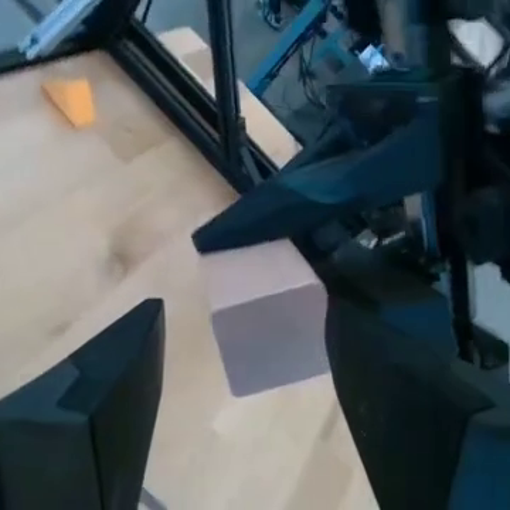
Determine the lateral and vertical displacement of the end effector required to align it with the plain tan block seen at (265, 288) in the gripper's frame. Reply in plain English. 0.8 cm to the right and 0.3 cm up.
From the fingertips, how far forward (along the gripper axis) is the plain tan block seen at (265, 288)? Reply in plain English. Around 2.0 cm to go.
